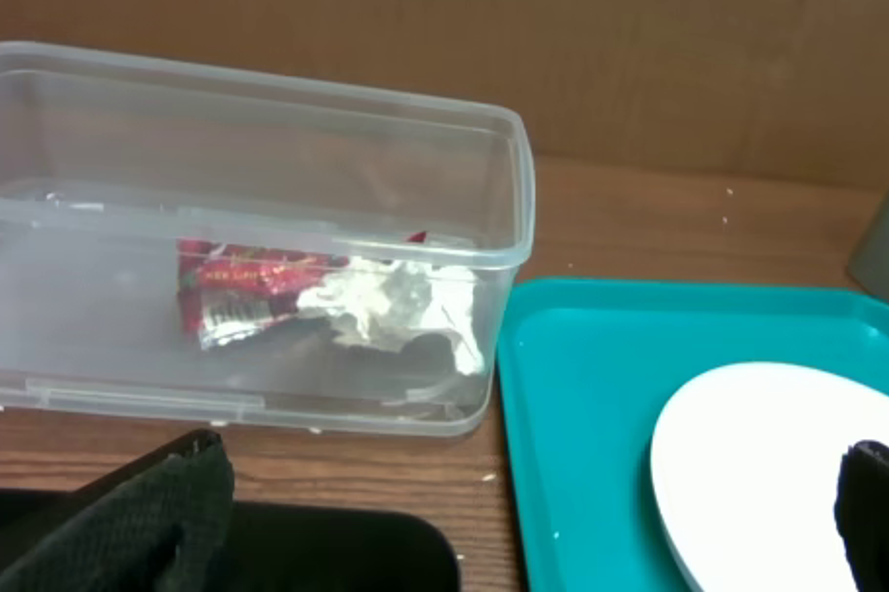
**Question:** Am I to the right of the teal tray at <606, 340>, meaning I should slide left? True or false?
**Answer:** false

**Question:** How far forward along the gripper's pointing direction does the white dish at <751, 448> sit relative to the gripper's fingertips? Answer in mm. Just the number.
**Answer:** 172

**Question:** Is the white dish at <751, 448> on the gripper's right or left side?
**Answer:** right

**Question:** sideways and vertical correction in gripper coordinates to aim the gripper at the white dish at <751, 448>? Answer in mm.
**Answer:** 109 right, then 163 down

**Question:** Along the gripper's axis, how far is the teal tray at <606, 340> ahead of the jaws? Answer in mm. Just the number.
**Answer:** 252

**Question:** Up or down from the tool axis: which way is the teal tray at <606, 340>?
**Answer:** down

